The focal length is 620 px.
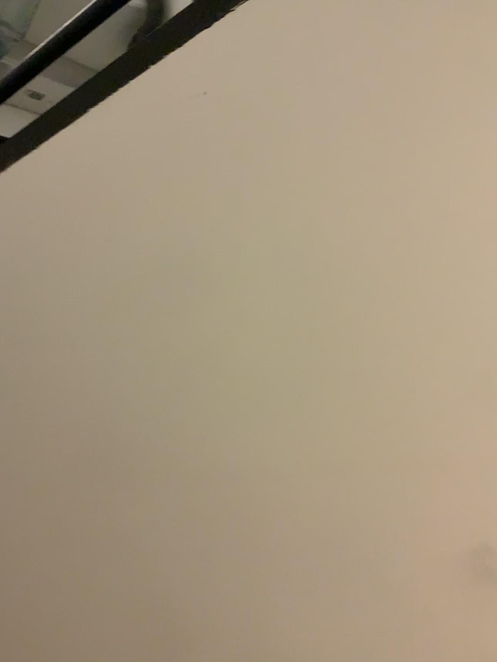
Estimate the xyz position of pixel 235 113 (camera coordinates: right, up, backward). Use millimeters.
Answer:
(-16, 266, -750)

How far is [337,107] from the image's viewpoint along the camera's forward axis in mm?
668

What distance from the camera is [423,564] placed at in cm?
57

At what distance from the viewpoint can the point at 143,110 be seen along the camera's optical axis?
0.85m

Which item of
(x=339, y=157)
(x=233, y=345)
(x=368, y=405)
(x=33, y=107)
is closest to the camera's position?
(x=368, y=405)

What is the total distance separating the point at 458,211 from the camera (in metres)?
0.58

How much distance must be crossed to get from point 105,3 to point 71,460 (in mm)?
710

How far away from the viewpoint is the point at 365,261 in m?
0.63

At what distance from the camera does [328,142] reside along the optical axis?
2.20 ft

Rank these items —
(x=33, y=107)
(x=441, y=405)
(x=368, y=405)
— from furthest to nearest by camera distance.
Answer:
(x=33, y=107)
(x=368, y=405)
(x=441, y=405)

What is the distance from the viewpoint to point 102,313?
86 cm

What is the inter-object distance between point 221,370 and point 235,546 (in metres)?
0.20

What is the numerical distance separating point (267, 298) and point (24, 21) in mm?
4511

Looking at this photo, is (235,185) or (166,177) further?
(166,177)

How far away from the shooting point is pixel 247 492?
0.69 metres

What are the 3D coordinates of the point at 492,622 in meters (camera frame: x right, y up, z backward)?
(0.21, -0.25, -0.53)

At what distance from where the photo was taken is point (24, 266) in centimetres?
99

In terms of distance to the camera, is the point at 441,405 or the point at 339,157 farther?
the point at 339,157

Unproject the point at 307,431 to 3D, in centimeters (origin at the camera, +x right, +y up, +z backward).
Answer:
(6, -11, -66)

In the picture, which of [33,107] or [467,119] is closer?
[467,119]

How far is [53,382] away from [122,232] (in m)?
0.25

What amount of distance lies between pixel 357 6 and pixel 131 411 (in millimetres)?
555

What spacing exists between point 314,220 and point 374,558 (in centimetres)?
35
